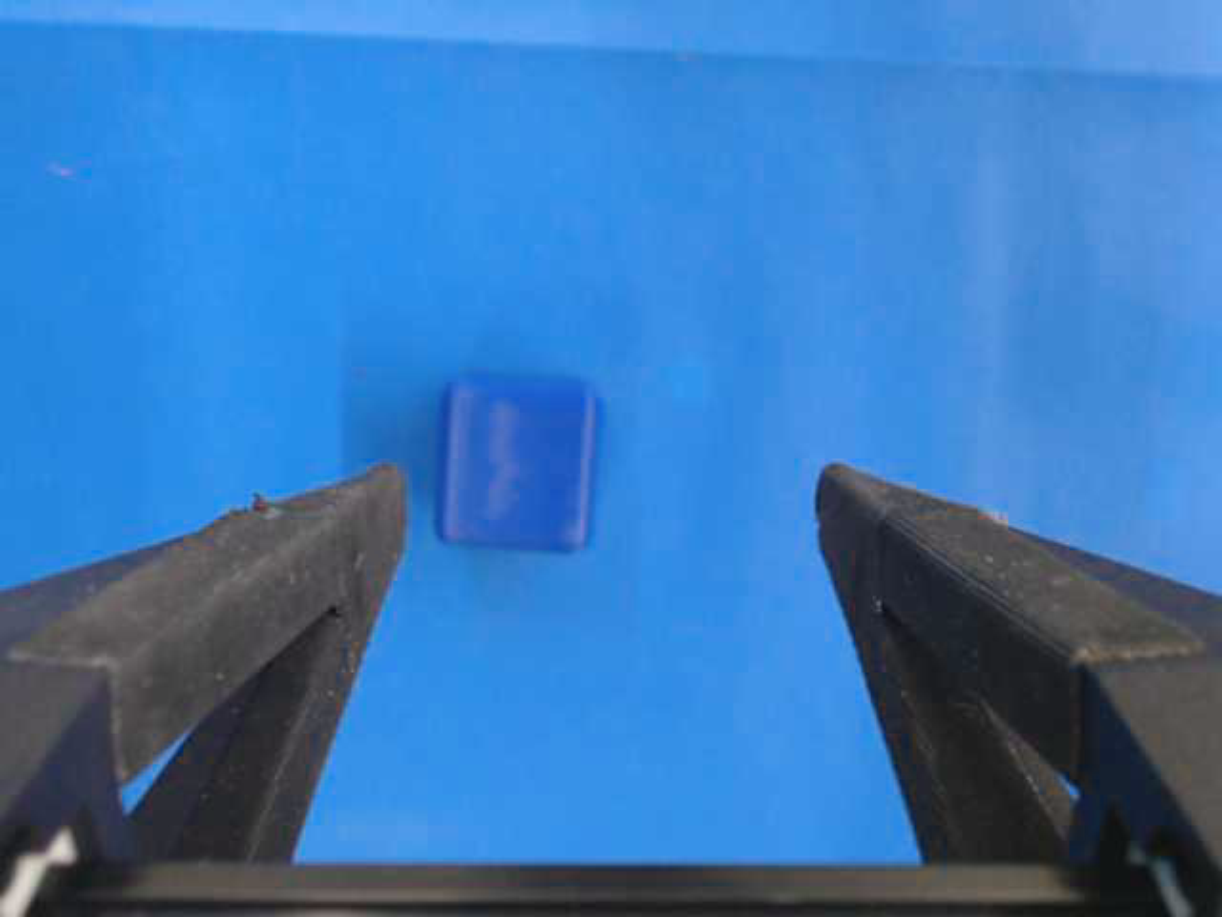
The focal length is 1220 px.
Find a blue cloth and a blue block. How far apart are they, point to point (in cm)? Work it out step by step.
Blue cloth: pixel (764, 230), depth ≈ 33.2 cm
Blue block: pixel (516, 461), depth ≈ 29.6 cm
Gap in the image plane ≈ 9.1 cm
Depth gap = 33.2 − 29.6 = 3.6 cm
Straight-line distance = √(gap in the image plane² + depth gap²) = √(9.1² + 3.6²) = 9.8 cm
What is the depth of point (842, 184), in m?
0.331
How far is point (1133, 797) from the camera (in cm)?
8.7
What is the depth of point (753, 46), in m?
0.326
